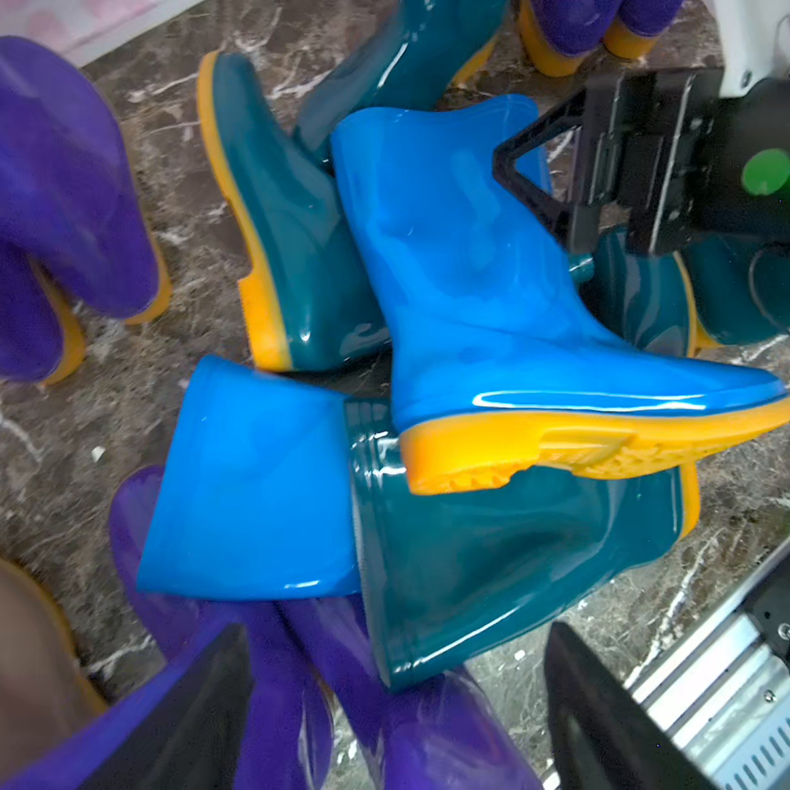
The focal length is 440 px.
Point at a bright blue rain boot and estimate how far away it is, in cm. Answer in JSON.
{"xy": [249, 536], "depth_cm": 29.0}
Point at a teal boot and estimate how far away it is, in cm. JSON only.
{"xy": [429, 47], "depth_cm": 34.7}
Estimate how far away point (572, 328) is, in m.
0.255
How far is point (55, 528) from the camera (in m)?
0.349
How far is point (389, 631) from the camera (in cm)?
26.4
